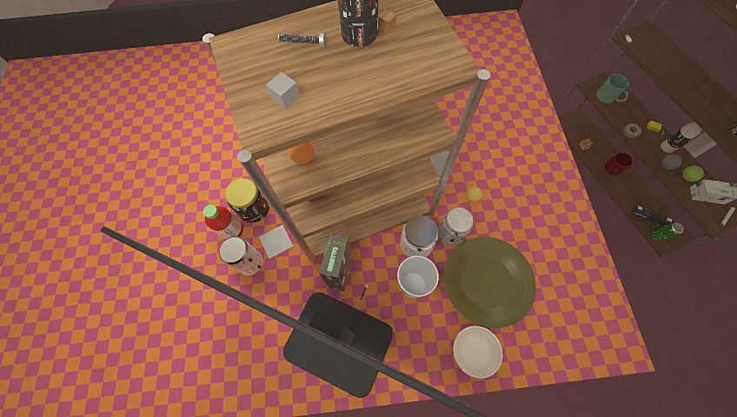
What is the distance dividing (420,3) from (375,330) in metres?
0.668

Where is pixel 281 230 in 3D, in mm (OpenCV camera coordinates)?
(-229, 58, 943)

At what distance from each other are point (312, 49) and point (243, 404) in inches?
29.28

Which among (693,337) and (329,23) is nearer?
(329,23)

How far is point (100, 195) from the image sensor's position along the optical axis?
39.36 inches

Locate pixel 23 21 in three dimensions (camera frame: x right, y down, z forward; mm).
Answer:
(-1040, -564, 1082)

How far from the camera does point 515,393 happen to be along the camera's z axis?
5.001 ft

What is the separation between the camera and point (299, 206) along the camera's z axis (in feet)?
2.547

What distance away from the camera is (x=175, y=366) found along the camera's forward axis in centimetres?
82.7

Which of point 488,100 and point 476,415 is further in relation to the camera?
point 488,100

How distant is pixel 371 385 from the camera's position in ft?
2.607

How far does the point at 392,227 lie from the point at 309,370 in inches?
15.44

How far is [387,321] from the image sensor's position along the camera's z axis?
0.855 meters

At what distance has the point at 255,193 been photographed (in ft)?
2.856

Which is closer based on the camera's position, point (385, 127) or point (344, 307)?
point (385, 127)

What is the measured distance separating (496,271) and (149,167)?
0.996 meters

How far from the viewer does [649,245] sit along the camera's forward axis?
69.14 inches
